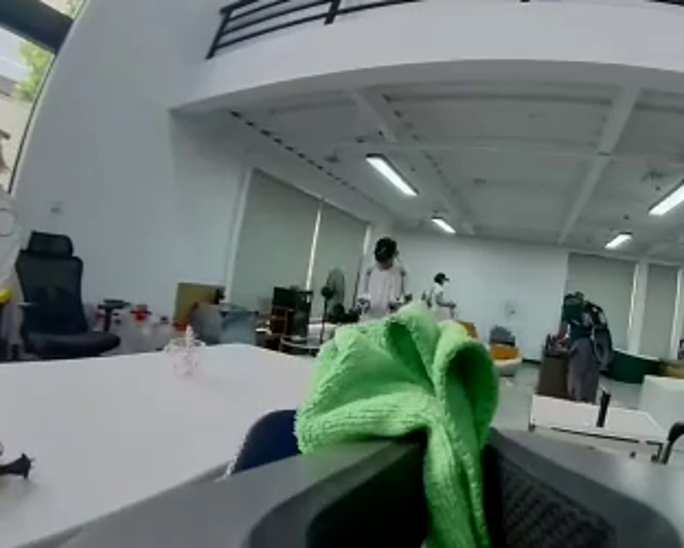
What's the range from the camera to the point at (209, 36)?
319.2 centimetres.
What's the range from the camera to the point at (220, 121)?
362.8 centimetres.
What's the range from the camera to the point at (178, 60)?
303.3 centimetres.
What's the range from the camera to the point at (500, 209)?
434.0 centimetres.
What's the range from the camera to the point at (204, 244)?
377.4 centimetres.
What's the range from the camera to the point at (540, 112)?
218.9 centimetres.
